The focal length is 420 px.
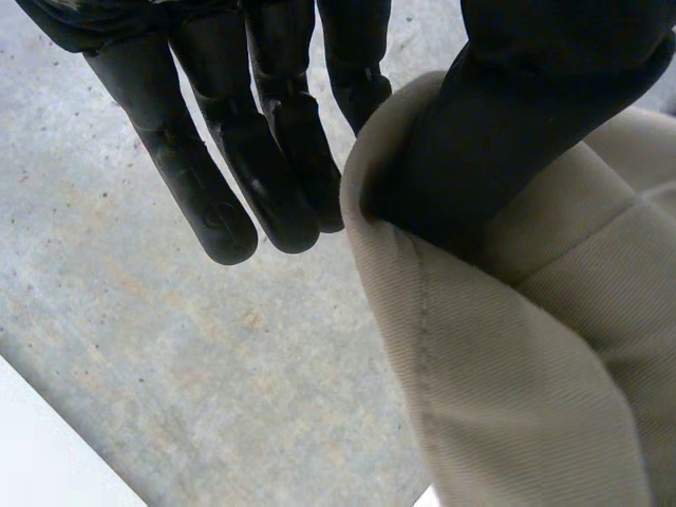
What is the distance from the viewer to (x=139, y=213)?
704 millimetres

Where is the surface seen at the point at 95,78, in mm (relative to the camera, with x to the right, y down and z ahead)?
(-433, -318, 730)

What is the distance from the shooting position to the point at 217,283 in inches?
27.77

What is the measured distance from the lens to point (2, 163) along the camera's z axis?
68.9cm

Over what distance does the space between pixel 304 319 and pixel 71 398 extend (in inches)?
15.60

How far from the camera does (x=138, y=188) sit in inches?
27.96

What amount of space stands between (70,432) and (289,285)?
1.368 feet

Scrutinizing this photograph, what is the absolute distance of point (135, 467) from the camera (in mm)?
660

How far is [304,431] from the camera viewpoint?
68.5 centimetres

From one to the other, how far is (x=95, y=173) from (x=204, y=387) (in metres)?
0.407

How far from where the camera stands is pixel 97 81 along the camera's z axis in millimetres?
730

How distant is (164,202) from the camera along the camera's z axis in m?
0.711

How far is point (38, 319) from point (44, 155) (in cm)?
27.6

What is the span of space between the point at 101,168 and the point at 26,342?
1.019 feet

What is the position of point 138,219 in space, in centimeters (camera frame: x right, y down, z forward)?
(-34.1, -6.5, 70.3)

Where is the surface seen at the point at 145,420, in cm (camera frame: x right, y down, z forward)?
(-31.5, 26.7, 66.9)

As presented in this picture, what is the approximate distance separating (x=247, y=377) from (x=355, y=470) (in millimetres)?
236

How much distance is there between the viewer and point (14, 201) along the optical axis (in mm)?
685
